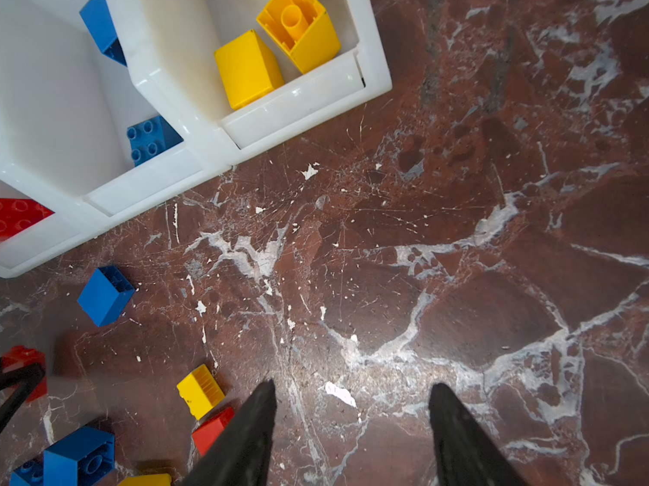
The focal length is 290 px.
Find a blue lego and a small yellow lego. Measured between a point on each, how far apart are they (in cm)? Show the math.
Blue lego: at (105, 296), depth: about 25.2 cm
Small yellow lego: at (200, 390), depth: about 23.2 cm
Offset in the image plane: about 11.3 cm
Depth offset = 25.2 - 23.2 = 2.0 cm
Total distance = sqrt(offset in the image plane^2 + depth offset^2) = sqrt(11.3^2 + 2.0^2) = 11.5 cm
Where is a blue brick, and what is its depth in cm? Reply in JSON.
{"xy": [79, 459], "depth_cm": 24.6}
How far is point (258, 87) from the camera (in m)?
0.19
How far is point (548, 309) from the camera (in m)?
0.19
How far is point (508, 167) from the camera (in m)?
0.19
